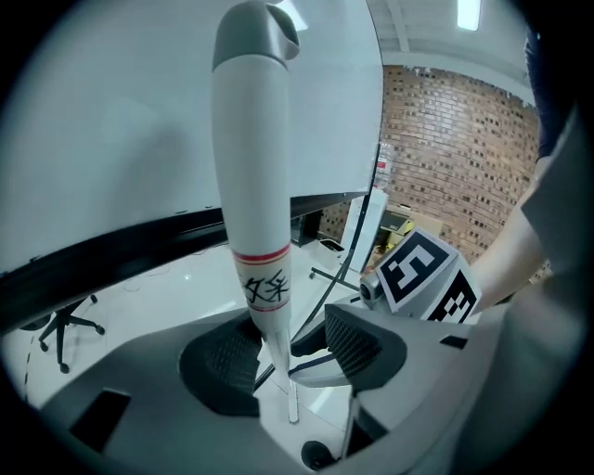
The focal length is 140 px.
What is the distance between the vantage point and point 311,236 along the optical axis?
1904 mm

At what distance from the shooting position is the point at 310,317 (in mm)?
470

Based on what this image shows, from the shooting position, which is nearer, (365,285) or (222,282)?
(365,285)

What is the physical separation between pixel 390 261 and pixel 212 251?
5.454 feet

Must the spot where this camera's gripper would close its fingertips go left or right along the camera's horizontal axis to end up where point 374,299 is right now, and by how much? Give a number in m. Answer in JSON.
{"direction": "right", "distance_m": 0.074}

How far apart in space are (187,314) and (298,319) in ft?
2.453

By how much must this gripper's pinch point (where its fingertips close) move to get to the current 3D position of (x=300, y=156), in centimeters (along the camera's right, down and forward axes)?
(-0.1, -12.3, 0.7)

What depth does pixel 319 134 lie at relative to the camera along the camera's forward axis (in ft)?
0.435

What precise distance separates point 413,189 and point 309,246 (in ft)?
4.551

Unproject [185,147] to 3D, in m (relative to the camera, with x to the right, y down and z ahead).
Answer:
(-0.046, -0.037, 0.047)

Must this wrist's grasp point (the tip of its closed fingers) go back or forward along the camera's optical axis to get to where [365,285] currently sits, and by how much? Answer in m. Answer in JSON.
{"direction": "forward", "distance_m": 0.023}

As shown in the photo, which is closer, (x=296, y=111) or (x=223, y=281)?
(x=296, y=111)

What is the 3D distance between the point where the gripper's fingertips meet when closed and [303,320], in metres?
0.915

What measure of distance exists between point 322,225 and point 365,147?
1633 mm

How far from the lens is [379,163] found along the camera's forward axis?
1.061 m

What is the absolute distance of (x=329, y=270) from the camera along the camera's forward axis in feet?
4.603

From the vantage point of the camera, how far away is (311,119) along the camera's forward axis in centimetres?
11.2

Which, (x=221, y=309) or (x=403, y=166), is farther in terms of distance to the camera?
(x=403, y=166)

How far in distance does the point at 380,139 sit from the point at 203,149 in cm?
183.6

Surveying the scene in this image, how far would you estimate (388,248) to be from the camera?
43.84 inches

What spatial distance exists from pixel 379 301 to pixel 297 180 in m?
0.141

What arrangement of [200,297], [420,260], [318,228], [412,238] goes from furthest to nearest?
[318,228] → [200,297] → [412,238] → [420,260]

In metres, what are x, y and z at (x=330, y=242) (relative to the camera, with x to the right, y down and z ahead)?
(0.444, 0.111, 1.569)

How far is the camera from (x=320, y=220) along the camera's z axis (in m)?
1.967

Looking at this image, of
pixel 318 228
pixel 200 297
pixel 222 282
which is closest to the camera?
pixel 200 297

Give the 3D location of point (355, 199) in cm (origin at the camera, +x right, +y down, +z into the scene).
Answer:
(60.8, -31.5, 125.1)

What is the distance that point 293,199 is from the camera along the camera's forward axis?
0.431ft
